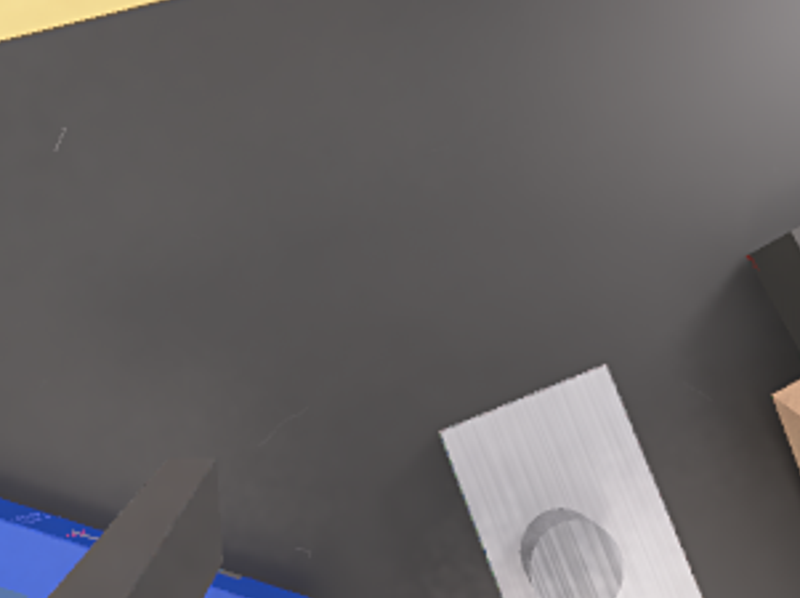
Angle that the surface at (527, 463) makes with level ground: 0°
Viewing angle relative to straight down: 8°
